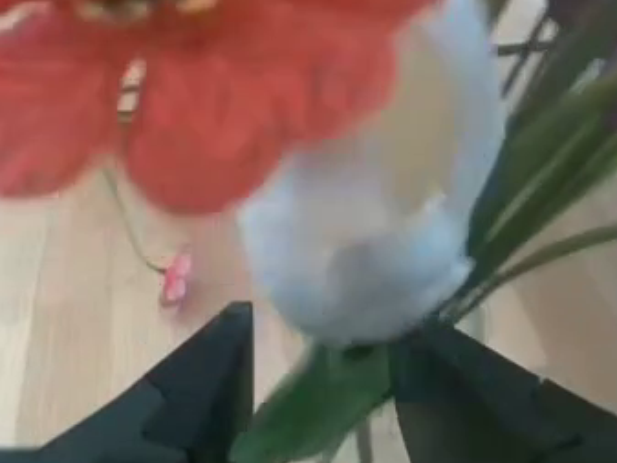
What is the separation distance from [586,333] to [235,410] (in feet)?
0.996

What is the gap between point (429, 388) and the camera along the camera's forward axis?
8.5 centimetres

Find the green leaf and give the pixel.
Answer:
(310, 409)

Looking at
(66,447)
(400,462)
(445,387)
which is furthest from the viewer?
(400,462)

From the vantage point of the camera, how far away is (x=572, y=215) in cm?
39.2

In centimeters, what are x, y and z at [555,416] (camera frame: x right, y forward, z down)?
(2.7, 6.7, 2.0)

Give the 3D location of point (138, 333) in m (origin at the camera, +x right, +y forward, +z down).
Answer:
(-0.095, 0.327, 0.057)

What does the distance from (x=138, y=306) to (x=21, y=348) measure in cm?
6.7

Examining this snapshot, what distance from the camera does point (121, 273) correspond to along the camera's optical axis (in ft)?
1.159

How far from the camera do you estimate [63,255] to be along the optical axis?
14.18 inches

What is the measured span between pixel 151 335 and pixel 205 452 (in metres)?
0.276

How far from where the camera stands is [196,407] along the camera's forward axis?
66mm

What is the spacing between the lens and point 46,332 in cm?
32.6

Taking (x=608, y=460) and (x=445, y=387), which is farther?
(x=445, y=387)

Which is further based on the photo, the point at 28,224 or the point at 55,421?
the point at 28,224

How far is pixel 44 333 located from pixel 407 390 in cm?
28.5

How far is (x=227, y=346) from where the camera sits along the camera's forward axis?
3.24 inches

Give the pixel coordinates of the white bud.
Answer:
[381, 235]

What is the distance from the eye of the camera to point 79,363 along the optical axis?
314mm
